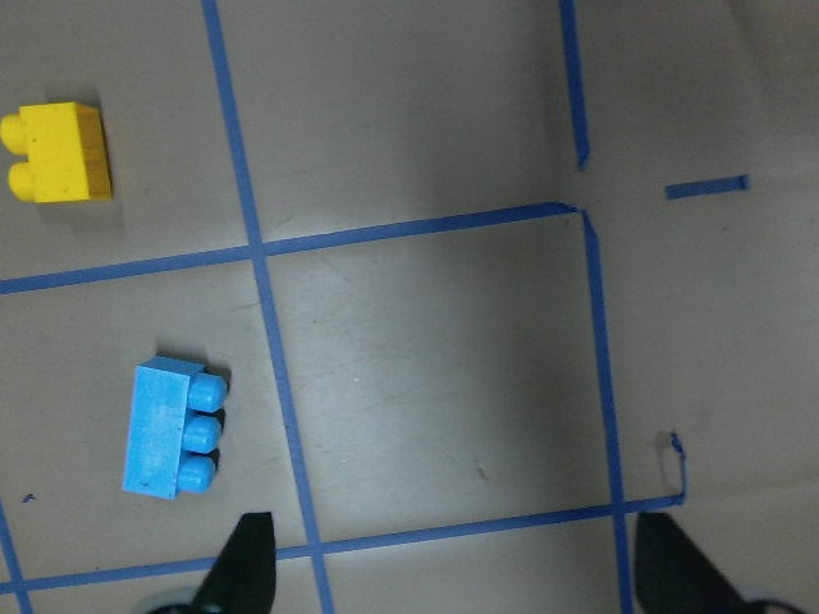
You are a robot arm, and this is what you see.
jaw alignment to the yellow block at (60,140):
Left 0.243 m / up 0.141 m
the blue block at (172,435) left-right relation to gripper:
Left
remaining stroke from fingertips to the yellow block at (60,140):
0.240 m
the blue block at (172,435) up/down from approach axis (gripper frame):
Down 0.061 m
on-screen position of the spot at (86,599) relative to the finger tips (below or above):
Below
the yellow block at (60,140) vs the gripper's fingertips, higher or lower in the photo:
Higher
